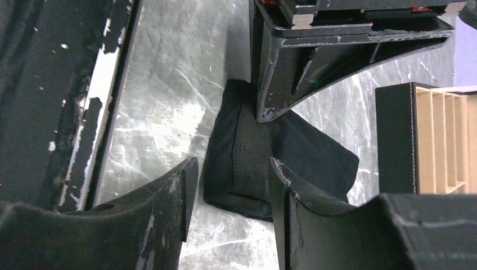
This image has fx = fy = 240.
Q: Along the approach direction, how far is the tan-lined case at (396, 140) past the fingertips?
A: That'd be 12.1 cm.
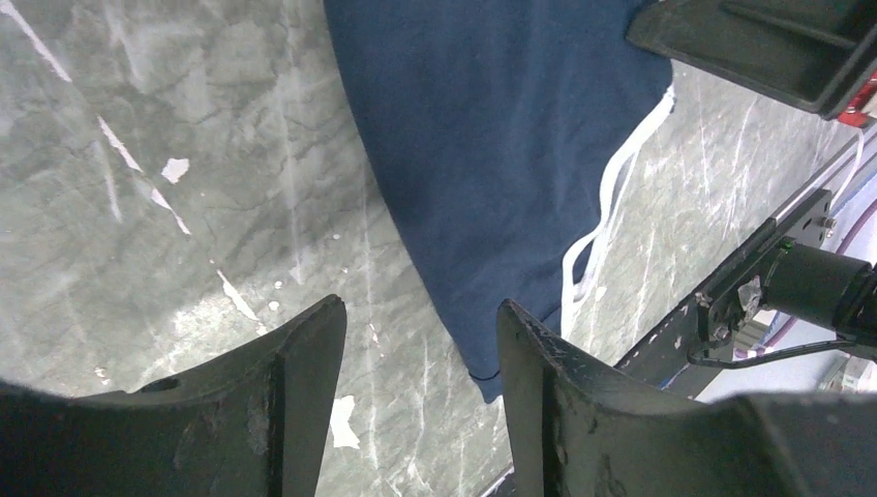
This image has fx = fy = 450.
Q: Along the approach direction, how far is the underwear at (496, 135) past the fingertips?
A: That'd be 7.6 cm.
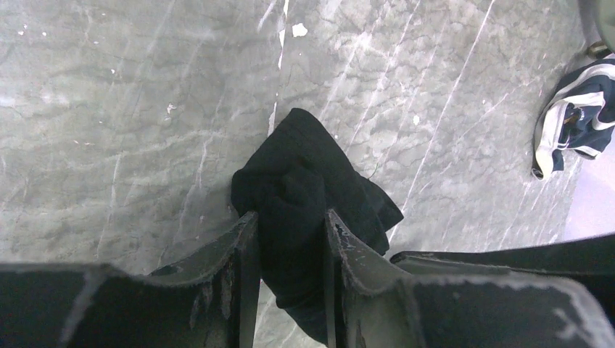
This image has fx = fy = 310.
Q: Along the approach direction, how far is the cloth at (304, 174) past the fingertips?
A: That'd be 1.3 cm.
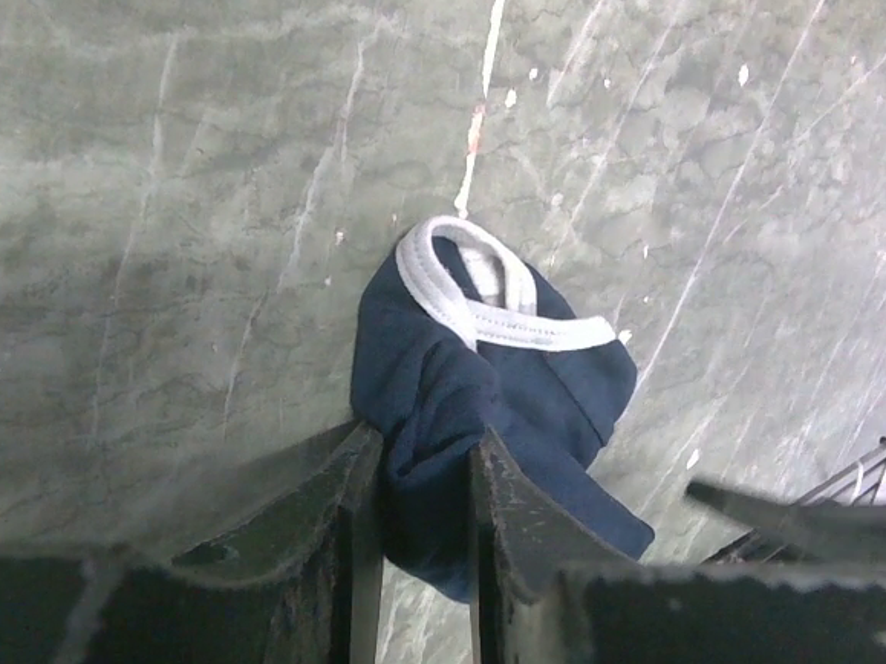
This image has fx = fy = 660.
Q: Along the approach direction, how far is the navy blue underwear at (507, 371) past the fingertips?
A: That'd be 1.7 cm.
